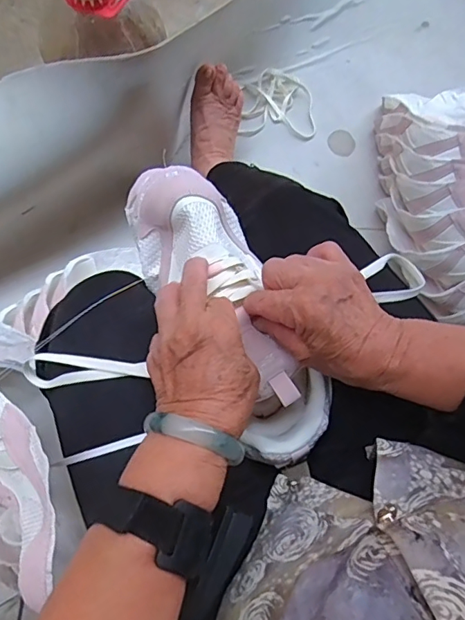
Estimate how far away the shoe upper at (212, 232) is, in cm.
40.5
